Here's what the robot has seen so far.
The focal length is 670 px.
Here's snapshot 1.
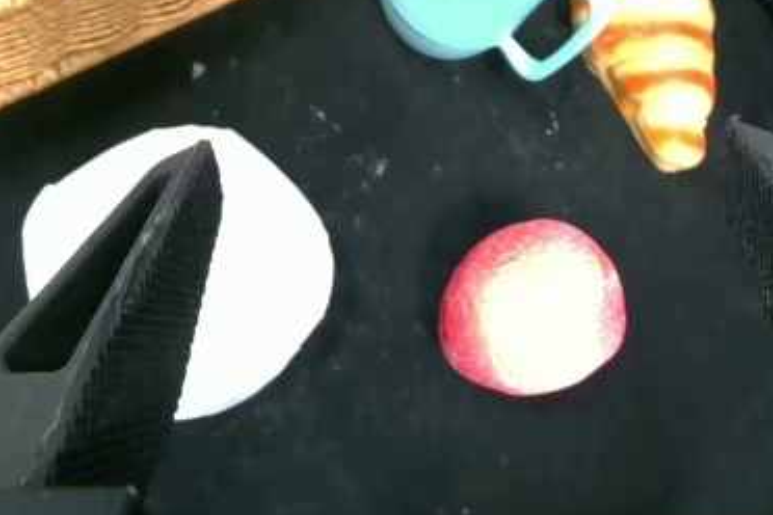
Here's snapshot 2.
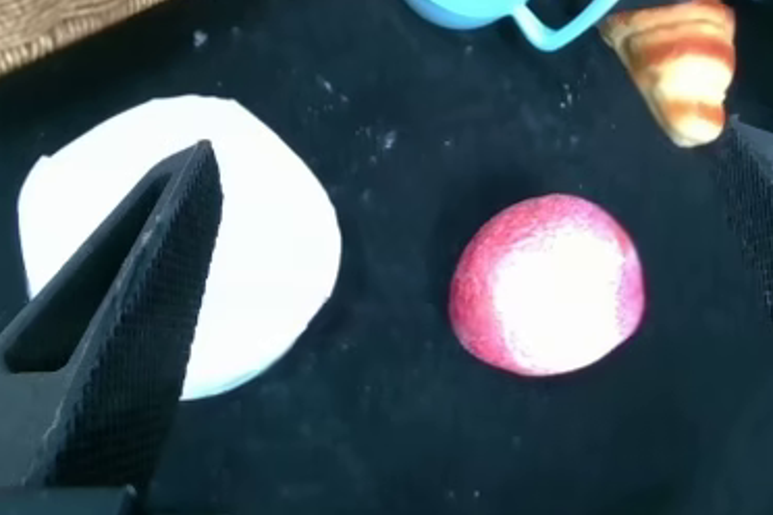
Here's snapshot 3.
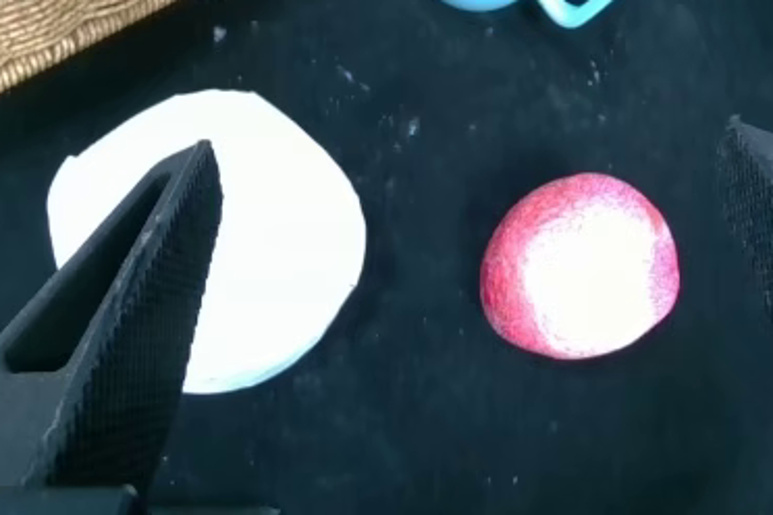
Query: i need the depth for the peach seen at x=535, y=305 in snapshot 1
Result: 24.1 centimetres
